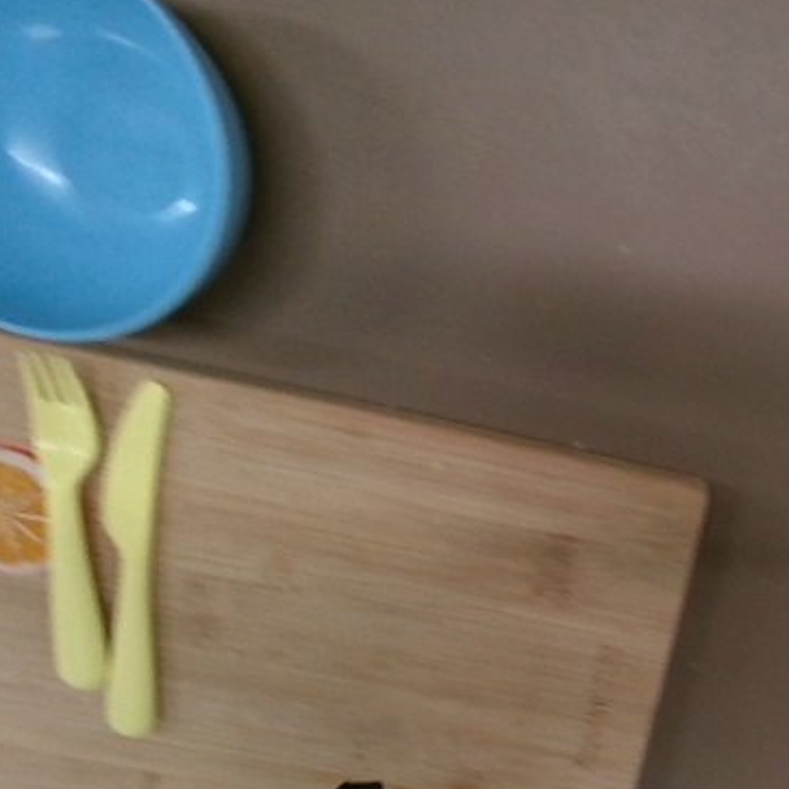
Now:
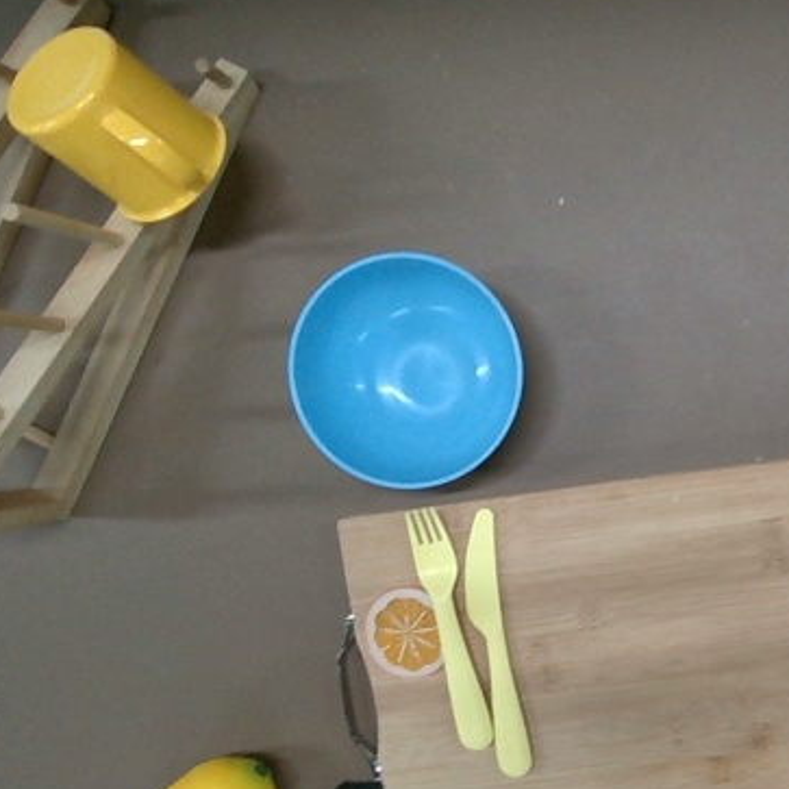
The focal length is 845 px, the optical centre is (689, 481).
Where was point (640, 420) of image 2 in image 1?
[426, 332]
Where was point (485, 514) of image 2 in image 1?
[154, 390]
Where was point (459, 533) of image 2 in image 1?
[111, 402]
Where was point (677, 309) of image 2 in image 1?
[529, 189]
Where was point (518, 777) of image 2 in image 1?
[132, 732]
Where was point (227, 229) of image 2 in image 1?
out of view
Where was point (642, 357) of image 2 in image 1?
[456, 242]
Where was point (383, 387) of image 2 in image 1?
[16, 148]
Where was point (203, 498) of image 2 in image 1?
out of view
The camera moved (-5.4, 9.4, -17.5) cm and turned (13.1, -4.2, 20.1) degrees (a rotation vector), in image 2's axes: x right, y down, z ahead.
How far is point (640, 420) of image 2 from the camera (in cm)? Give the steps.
Match in image 1: (426, 332)
Lens distortion: small
With the camera's turn undone = (426, 332) rotated by (-13.1, 4.2, -20.1) degrees = (491, 610)
Disparity in y = 610 - 420 = 190 px
Pixels from centre = 610 - 481 = 129 px
Depth = (focal length * move down - pixels from centre * move ahead) / disparity = (845 * 9.4 - 129 * (-17.5)) / 190 = (7943 - (-2257.5)) / 190 = 10200.5 / 190 = 53.7 cm
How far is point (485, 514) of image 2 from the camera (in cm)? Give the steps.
Match in image 1: (154, 390)
Lens distortion: small
With the camera's turn undone = (154, 390) rotated by (-13.1, 4.2, -20.1) degrees = (258, 756)
Disparity in y = 756 - 514 = 242 px
Pixels from centre = 756 - 481 = 275 px
Depth = (focal length * move down - pixels from centre * move ahead) / disparity = (845 * 9.4 - 275 * (-17.5)) / 242 = (7943 - (-4812.5)) / 242 = 12755.5 / 242 = 52.7 cm
